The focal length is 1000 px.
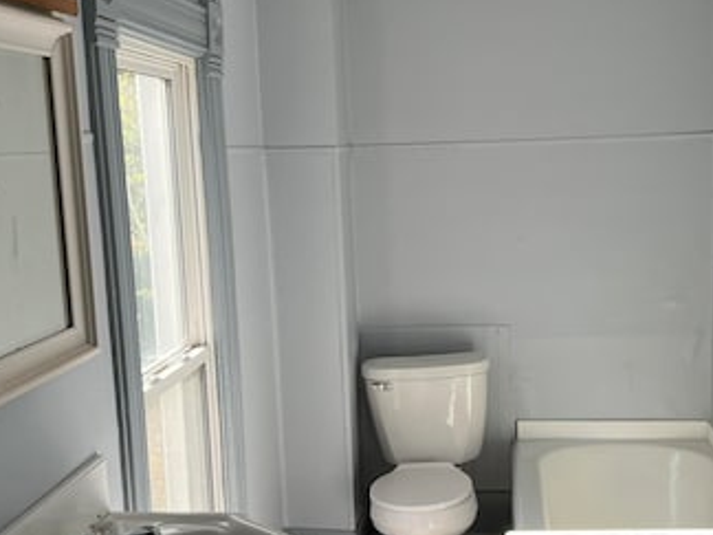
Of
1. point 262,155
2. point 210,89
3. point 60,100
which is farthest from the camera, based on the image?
point 262,155

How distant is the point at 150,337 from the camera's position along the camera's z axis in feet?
8.88

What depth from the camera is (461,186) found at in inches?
152

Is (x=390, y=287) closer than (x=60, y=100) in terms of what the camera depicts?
No

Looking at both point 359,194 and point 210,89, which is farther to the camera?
point 359,194

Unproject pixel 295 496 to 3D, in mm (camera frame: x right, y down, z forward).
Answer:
(-226, 861, 3743)

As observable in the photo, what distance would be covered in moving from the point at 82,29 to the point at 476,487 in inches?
101

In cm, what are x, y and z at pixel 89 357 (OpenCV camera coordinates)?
(-53, 18, 200)

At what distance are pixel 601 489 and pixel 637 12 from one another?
179 centimetres

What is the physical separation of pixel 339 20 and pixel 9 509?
245cm

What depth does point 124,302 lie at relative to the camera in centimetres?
219

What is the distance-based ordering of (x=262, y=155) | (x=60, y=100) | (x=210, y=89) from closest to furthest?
1. (x=60, y=100)
2. (x=210, y=89)
3. (x=262, y=155)

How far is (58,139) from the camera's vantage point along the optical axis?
1929mm

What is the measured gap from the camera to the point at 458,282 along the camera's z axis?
390 centimetres

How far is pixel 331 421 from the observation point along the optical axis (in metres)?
3.69

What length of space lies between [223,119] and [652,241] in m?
1.73

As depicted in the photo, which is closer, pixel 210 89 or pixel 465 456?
pixel 210 89

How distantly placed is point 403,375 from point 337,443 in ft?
1.16

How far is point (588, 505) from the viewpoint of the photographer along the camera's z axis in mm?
3662

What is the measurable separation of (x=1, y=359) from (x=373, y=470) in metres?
2.51

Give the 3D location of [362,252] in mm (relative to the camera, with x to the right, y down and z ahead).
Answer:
(24, -59, 3929)

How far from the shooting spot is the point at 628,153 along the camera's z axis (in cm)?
375

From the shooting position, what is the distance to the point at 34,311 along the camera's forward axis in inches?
72.0
